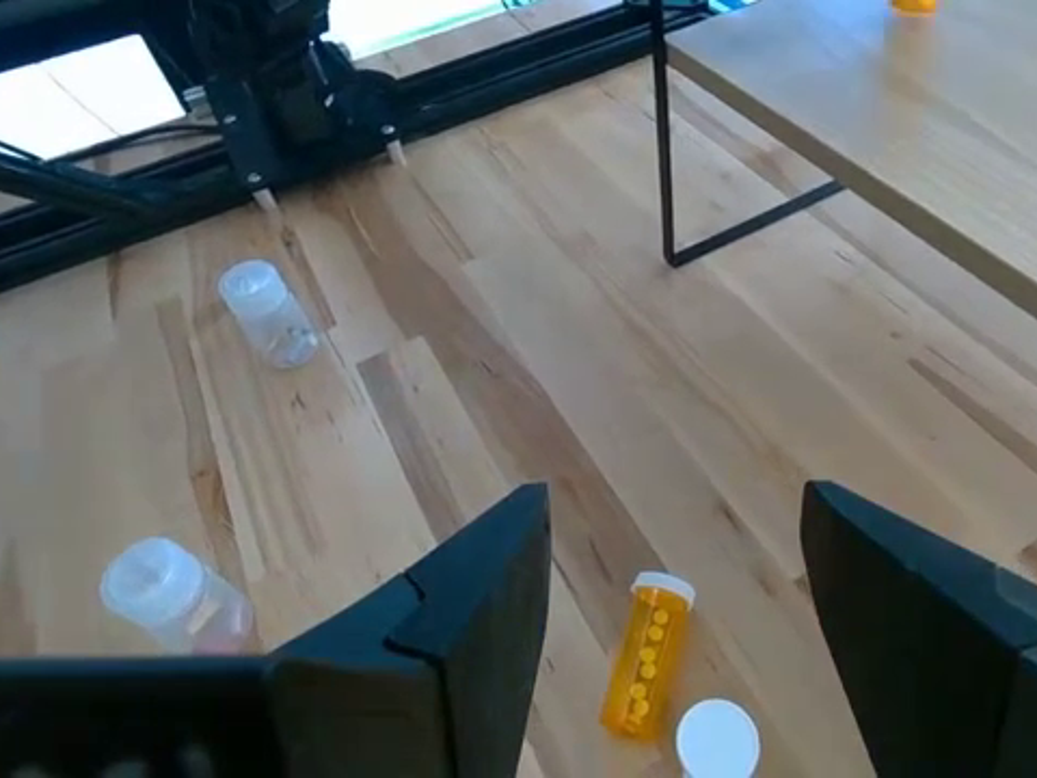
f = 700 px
What gripper opening do I need for the orange bottle seen at <662, 593> in mm? Digits only. 25
Which is nearer to the camera, would you say: the orange bottle seen at <662, 593> or the white cap seen at <716, 738>? white cap
The orange bottle seen at <662, 593> length in mm? Digits only. 64
